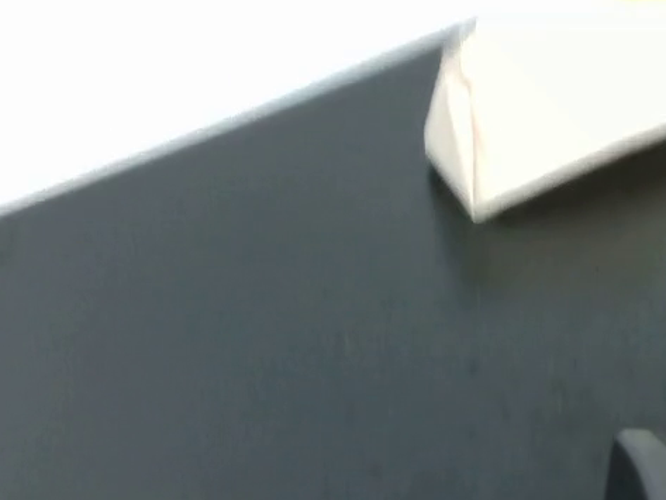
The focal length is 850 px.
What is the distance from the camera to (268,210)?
55.0 centimetres

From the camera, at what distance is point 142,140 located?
63.6 cm

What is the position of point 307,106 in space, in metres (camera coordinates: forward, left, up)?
(0.623, 0.018, 0.105)

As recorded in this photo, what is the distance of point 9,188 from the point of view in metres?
0.613

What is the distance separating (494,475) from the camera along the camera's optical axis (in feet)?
1.299

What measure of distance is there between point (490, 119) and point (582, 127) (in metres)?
0.059

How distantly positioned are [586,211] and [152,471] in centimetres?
28.4

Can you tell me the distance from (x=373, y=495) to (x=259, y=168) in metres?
0.260

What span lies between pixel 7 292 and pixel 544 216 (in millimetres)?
332

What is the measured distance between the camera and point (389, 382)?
0.441 m

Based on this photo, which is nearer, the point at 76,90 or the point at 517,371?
the point at 517,371

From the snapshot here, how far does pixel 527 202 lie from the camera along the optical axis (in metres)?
0.516

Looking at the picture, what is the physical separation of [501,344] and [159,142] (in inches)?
11.99

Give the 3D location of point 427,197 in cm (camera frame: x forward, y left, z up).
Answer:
(53.4, -5.9, 3.3)

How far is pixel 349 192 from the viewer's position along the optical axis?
0.550 m

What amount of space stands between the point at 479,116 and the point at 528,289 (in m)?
0.104

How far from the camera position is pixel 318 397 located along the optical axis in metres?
0.442

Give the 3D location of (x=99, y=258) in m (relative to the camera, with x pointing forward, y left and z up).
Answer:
(0.542, 0.148, -0.005)

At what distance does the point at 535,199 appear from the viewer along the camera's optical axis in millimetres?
516

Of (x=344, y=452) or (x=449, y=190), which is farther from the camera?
(x=449, y=190)
